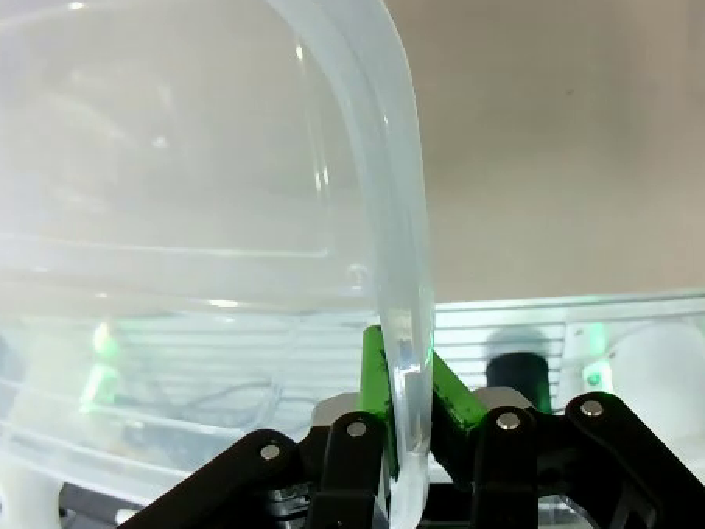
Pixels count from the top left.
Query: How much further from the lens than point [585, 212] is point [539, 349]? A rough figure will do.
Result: by 311 mm
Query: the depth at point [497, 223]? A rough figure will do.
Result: About 343 mm from the camera.
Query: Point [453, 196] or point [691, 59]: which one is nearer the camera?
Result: Point [691, 59] is nearer.
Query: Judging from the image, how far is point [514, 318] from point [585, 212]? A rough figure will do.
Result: Approximately 301 mm.
